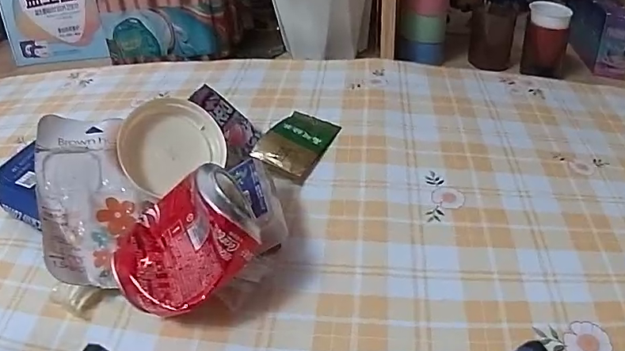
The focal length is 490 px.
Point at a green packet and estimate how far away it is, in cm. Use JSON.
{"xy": [299, 139], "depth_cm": 47.5}
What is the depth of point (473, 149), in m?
0.481
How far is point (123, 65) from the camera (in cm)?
71.8
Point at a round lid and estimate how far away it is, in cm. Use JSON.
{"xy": [167, 139], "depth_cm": 39.8}
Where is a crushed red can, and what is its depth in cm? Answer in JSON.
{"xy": [189, 243], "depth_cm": 31.6}
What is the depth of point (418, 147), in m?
0.483
